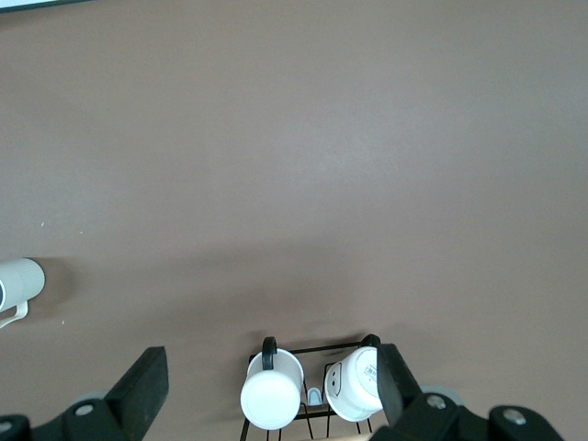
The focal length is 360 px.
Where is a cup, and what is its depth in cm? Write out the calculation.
Position in the image: (270, 392)
Edge pixels: (247, 377), (299, 392)
Apparent span = √((299 - 247)² + (392 - 377)²) = 54 px
Physical span ≈ 7.8 cm
Distance = focal length × physical span / apparent span = 360 × 7.8 / 54 = 52.0 cm
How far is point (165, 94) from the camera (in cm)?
61.2
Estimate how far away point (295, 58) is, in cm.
60.5
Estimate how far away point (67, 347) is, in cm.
65.6
